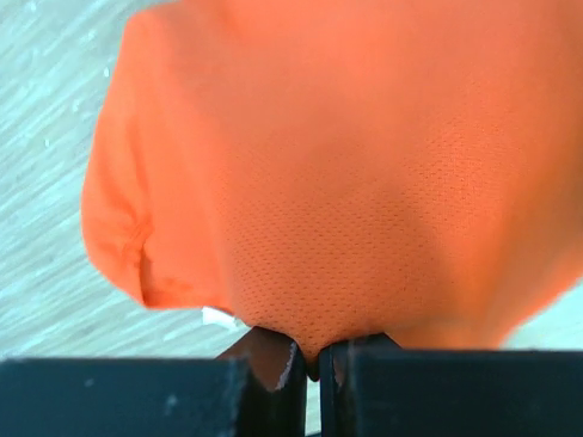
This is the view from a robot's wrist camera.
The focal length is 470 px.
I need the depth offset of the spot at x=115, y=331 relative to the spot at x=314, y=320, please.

30.8 cm behind.

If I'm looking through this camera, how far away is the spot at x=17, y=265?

Close to 42.7 cm.

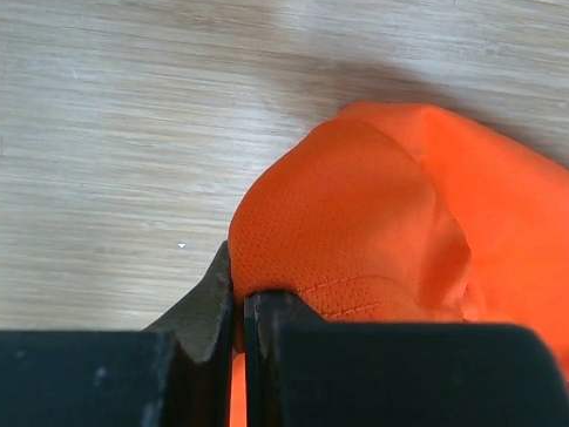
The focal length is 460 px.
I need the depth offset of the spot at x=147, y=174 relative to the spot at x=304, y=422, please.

20.5 cm behind.

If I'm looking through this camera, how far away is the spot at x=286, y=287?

Close to 10.4 cm.

